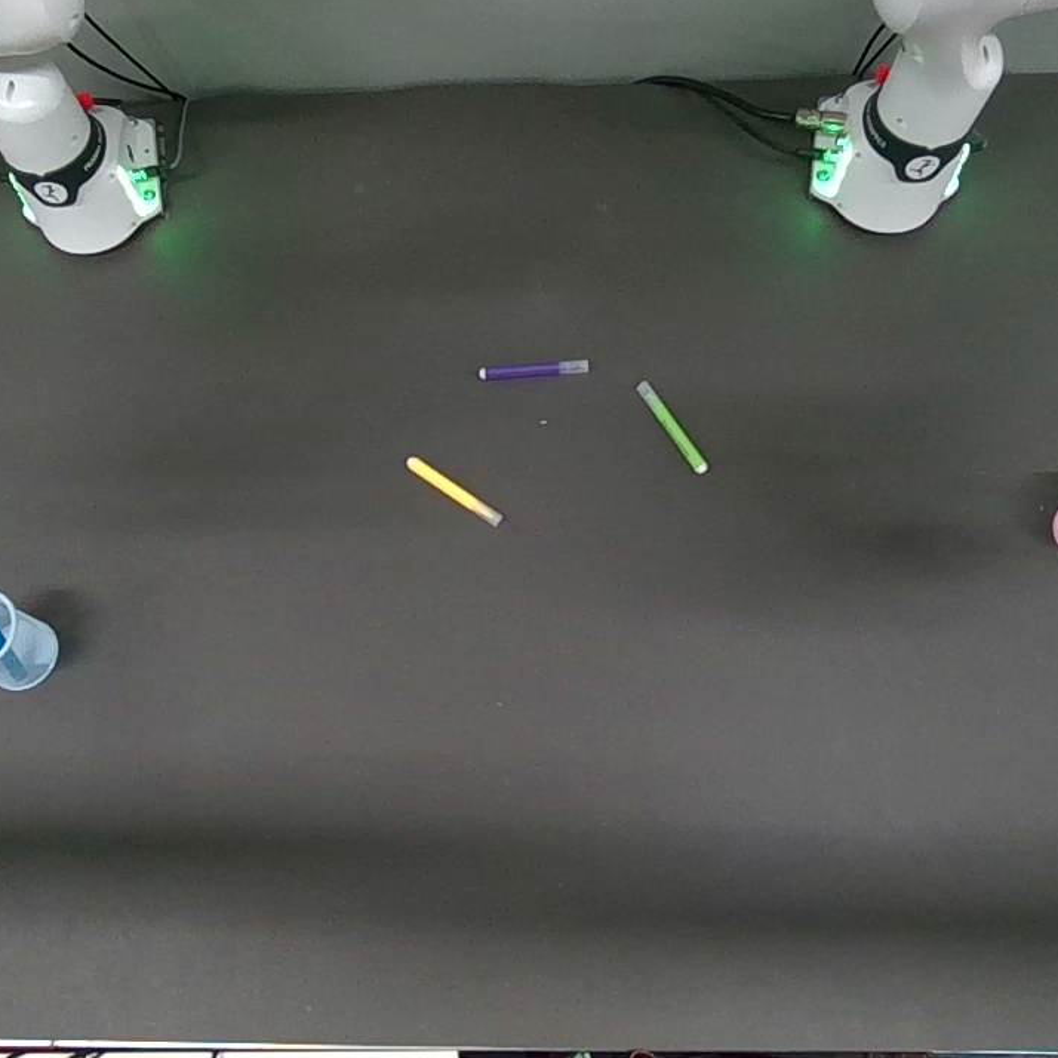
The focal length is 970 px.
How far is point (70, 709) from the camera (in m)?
1.052
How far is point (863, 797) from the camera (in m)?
0.989
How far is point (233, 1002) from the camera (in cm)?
95.2
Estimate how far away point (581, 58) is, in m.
1.313
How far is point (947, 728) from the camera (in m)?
1.010
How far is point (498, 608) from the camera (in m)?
1.081
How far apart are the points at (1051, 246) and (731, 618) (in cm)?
64.7
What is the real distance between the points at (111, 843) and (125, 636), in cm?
22.1
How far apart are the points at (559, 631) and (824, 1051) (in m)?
0.473
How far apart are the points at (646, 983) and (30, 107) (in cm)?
112.1
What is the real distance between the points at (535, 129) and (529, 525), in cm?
56.5
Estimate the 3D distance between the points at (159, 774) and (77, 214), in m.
0.694
